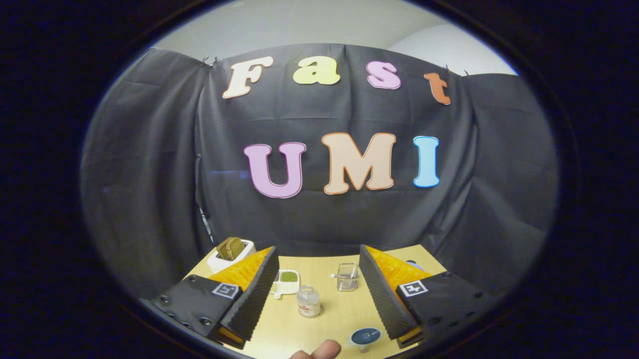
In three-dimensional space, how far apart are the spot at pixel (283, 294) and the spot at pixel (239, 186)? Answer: 0.598 m.
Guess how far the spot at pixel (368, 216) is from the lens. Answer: 0.775 m.
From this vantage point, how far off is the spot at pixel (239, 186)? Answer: 0.742 m.
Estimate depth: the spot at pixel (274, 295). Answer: 0.415 m.
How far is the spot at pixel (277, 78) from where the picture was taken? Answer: 0.632 m.
